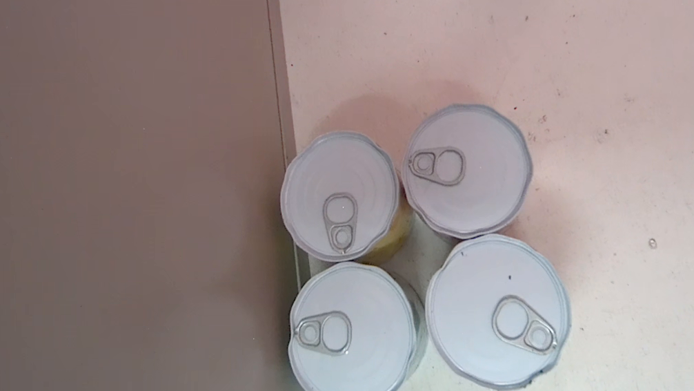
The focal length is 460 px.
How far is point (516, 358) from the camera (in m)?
0.24
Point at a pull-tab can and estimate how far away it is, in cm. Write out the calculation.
Position in the image: (354, 319)
Edge pixels: (290, 333), (425, 340)
Size in the image = √((425 − 290)² + (340 − 333)²) = 135 px
Actual size ≈ 7.7 cm
Distance from the camera = focal length × actual size / size in the image = 460 × 7.7 / 135 = 26.2 cm
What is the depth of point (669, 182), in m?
0.30
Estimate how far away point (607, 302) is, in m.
0.29
